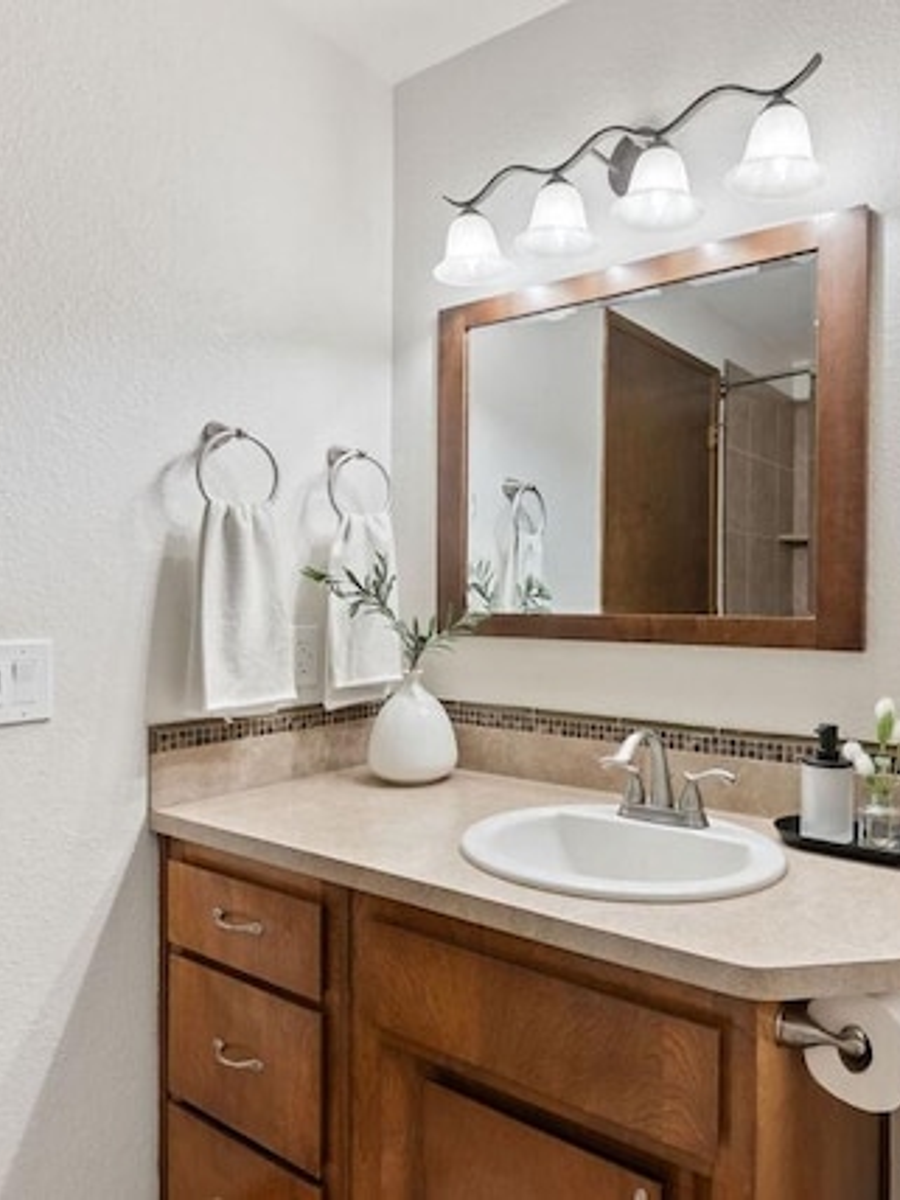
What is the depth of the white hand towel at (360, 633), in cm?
178.4
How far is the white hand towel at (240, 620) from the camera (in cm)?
154.7
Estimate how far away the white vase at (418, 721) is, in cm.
170.9
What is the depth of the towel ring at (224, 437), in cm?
159.0
